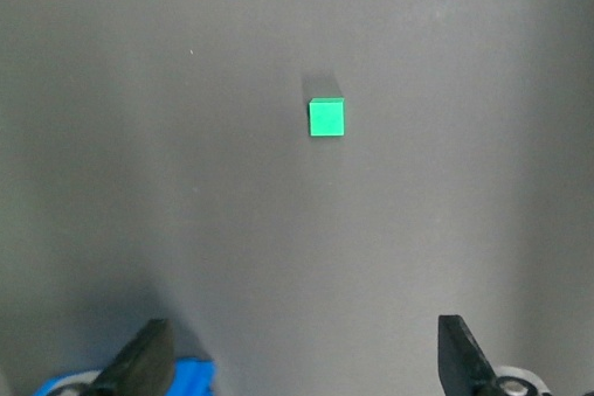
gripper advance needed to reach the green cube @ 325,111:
32.0 centimetres.
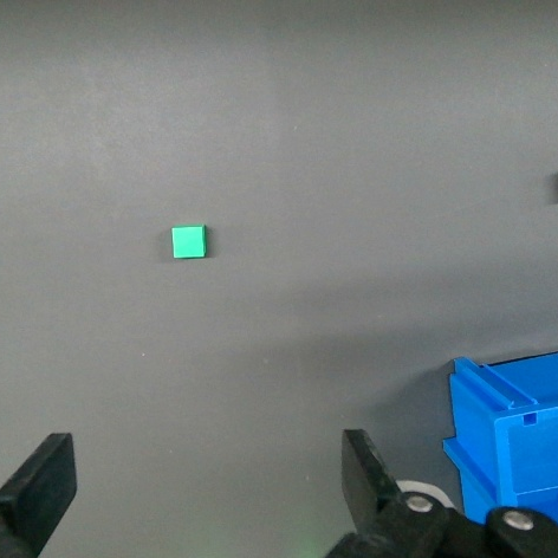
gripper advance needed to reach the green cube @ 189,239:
37.9 centimetres.
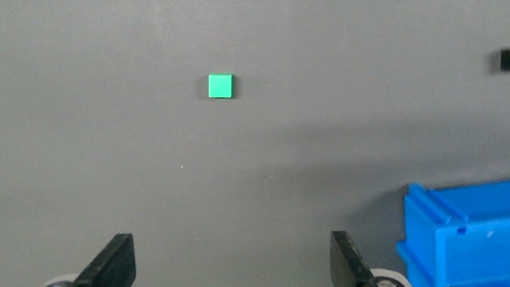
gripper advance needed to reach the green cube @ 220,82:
37.6 centimetres.
